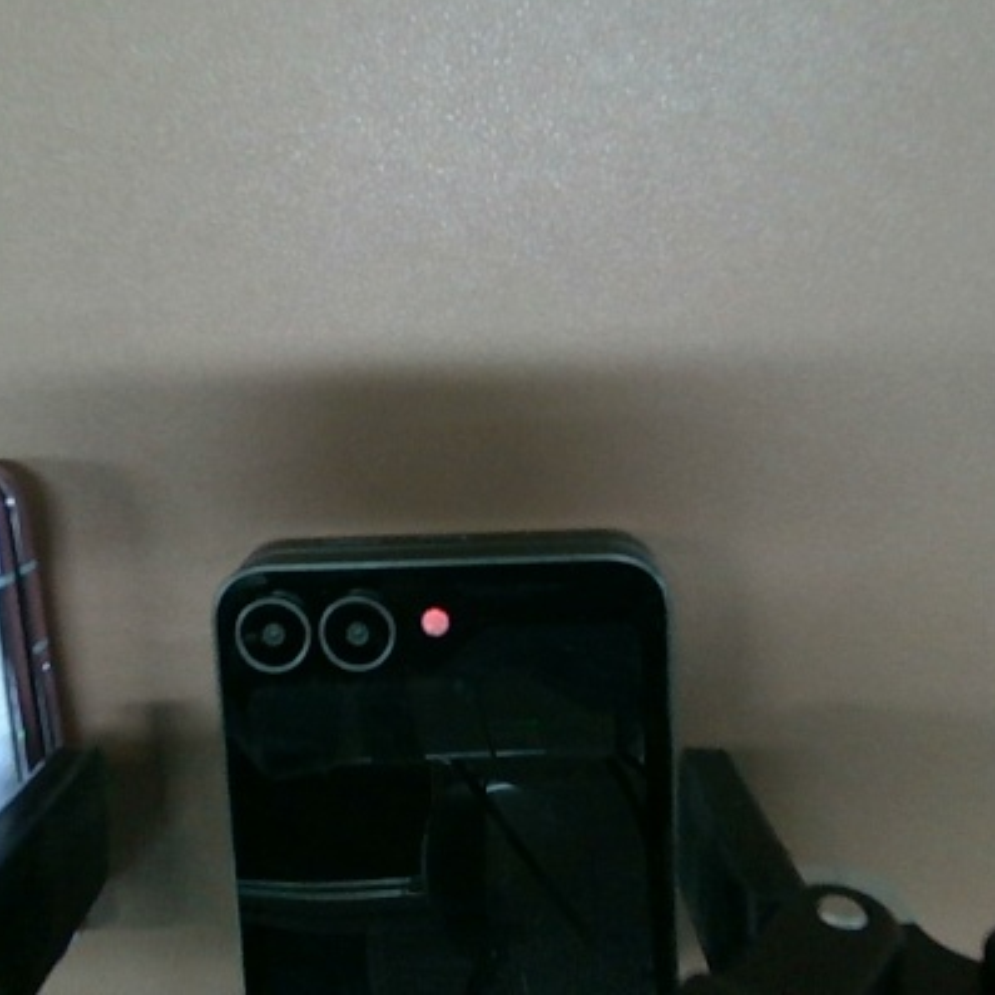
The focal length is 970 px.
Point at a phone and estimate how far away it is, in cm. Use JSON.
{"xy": [449, 700], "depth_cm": 13.8}
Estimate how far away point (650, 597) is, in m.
0.136
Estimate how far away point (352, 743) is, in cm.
14.0
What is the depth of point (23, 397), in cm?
16.2
